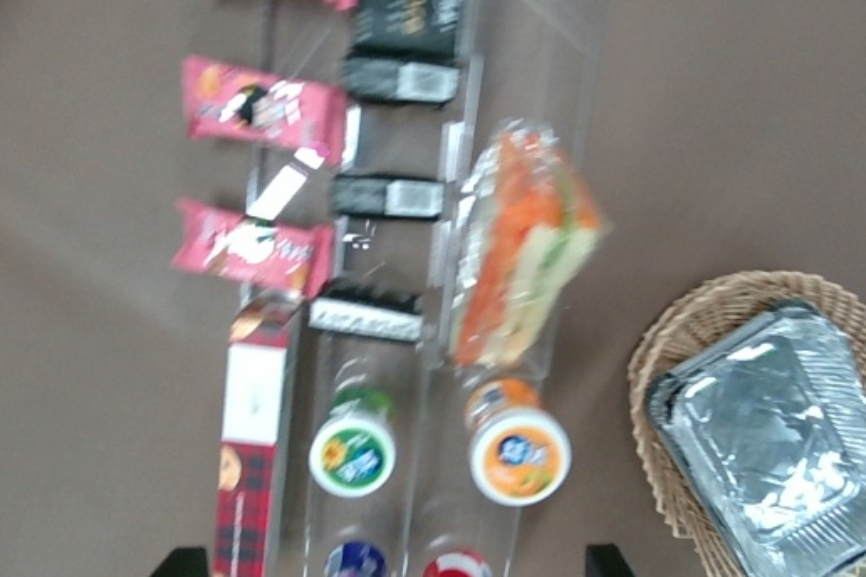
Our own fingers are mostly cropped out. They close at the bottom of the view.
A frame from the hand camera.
Q1. how much further forward from fingertips to the sandwich
A1. Roughly 7.5 inches

Q2. lateral delta fingertips to the sandwich
A2. 1.9 inches to the right

